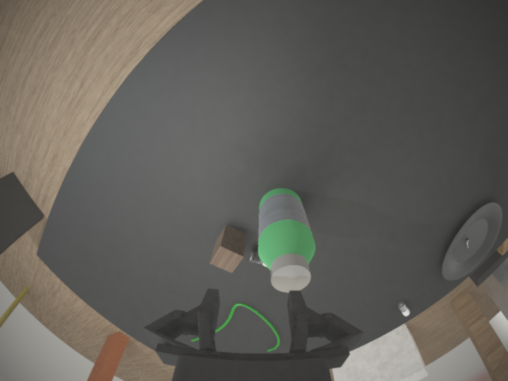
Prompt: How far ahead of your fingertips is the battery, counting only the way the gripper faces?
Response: Approximately 122 millimetres

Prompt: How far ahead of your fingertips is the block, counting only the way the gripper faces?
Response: Approximately 94 millimetres

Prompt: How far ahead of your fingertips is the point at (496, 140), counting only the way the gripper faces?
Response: Approximately 124 millimetres

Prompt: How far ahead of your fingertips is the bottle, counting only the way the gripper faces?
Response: Approximately 44 millimetres

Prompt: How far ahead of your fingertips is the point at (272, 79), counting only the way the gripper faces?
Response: Approximately 130 millimetres

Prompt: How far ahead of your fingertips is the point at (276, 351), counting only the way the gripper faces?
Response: Approximately 146 millimetres

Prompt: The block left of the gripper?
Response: Yes

